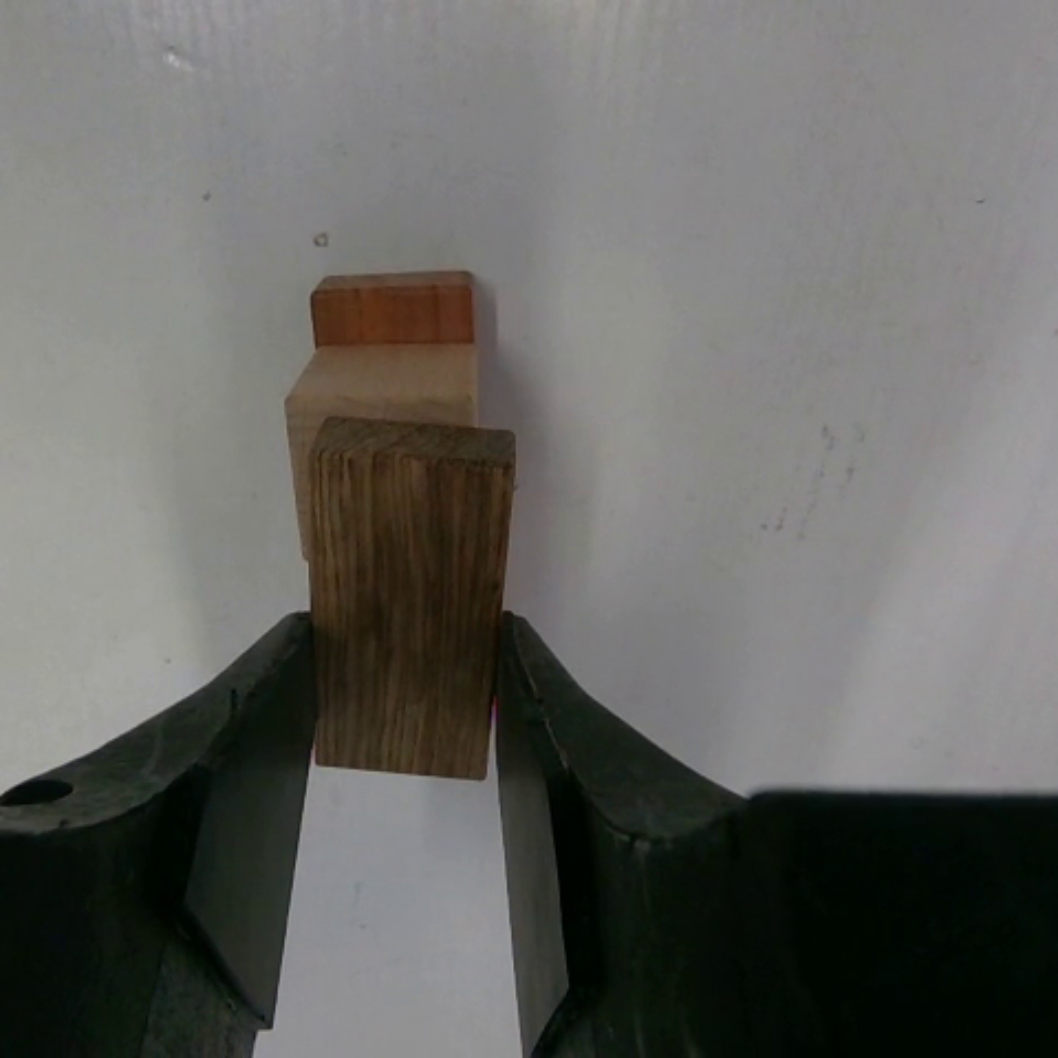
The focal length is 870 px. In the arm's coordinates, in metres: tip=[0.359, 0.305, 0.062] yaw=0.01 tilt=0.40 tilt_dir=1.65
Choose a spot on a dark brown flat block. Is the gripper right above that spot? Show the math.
Dark brown flat block: pixel (411, 591)
Going straight down, the gripper lands at: (405, 631)
Offset right in the image ~ 0.002 m
Offset up in the image ~ 0.016 m
Image right, in the arm's axes = (cos(yaw), sin(yaw)) = (cos(0.01), sin(0.01)) = (1.000, 0.010)
Image up, in the arm's axes = (-sin(yaw), cos(yaw)) = (-0.010, 1.000)
Move = offset right * image right + offset up * image up = 0.002 * (1.000, 0.010) + 0.016 * (-0.010, 1.000) = (0.002, 0.016) m
New position = tip + move = (0.359, 0.305) + (0.002, 0.016) = (0.361, 0.321) m
Length of the move = sqrt(0.002**2 + 0.016**2) = 0.016 m
Lined up (within 0.02 m)? 0.016 < 0.02, so yes
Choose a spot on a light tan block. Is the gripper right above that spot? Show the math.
Light tan block: pixel (382, 395)
Going straight down, the gripper lands at: (405, 631)
Offset right in the image ~ -0.003 m
Offset up in the image ~ 0.041 m
Image right, in the arm's axes = (cos(yaw), sin(yaw)) = (cos(0.01), sin(0.01)) = (1.000, 0.010)
Image up, in the arm's axes = (-sin(yaw), cos(yaw)) = (-0.010, 1.000)
Move = offset right * image right + offset up * image up = -0.003 * (1.000, 0.010) + 0.041 * (-0.010, 1.000) = (-0.003, 0.041) m
New position = tip + move = (0.359, 0.305) + (-0.003, 0.041) = (0.356, 0.346) m
Length of the move = sqrt((-0.003)**2 + 0.041**2) = 0.041 m
Lined up (within 0.02 m)? 0.041 >= 0.02, so no
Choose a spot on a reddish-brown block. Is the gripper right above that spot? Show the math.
Reddish-brown block: pixel (393, 309)
Going straight down, the gripper lands at: (405, 631)
Offset right in the image ~ -0.004 m
Offset up in the image ~ 0.047 m
Image right, in the arm's axes = (cos(yaw), sin(yaw)) = (cos(0.01), sin(0.01)) = (1.000, 0.010)
Image up, in the arm's axes = (-sin(yaw), cos(yaw)) = (-0.010, 1.000)
Move = offset right * image right + offset up * image up = -0.004 * (1.000, 0.010) + 0.047 * (-0.010, 1.000) = (-0.004, 0.047) m
New position = tip + move = (0.359, 0.305) + (-0.004, 0.047) = (0.355, 0.352) m
Length of the move = sqrt((-0.004)**2 + 0.047**2) = 0.047 m
Lined up (within 0.02 m)? 0.047 >= 0.02, so no
